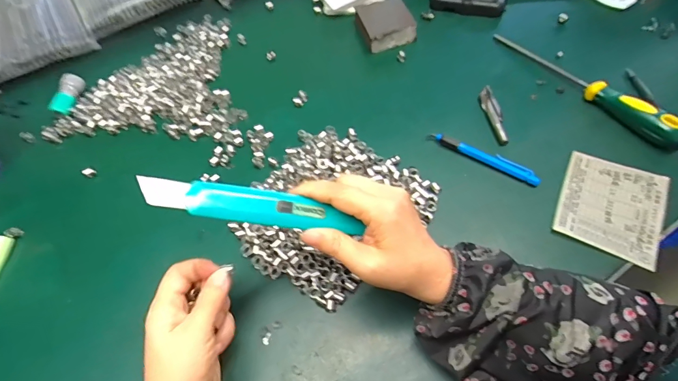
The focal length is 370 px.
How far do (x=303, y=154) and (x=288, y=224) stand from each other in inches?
6.86

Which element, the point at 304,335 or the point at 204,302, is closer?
the point at 204,302

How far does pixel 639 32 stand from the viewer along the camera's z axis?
1.754 feet

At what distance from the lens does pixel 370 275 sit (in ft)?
0.847

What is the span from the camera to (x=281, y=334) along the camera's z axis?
1.087 ft

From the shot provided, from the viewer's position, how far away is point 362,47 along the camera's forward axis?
0.555 metres

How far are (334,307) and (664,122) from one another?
39.7 cm

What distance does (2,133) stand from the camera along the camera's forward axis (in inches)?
19.49

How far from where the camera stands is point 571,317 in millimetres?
264

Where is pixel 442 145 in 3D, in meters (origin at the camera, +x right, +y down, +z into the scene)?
(0.118, -0.051, 0.427)

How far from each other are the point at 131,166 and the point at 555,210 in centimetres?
47.9

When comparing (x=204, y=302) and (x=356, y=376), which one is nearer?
(x=204, y=302)

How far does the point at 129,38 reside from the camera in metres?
0.581

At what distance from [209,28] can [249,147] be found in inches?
9.92

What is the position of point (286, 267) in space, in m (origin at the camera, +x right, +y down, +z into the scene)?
(-0.050, 0.074, 0.357)

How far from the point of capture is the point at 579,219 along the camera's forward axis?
367 millimetres

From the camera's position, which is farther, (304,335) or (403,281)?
(304,335)

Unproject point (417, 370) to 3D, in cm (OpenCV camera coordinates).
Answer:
(6.5, 15.0, 31.0)

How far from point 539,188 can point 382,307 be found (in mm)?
210

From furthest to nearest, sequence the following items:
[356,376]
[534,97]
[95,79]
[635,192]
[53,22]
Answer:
[53,22] → [95,79] → [534,97] → [635,192] → [356,376]

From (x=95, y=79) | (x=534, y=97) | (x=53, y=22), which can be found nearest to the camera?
(x=534, y=97)

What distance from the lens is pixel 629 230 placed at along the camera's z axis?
36.1 cm

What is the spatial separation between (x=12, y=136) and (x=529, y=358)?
0.638 metres
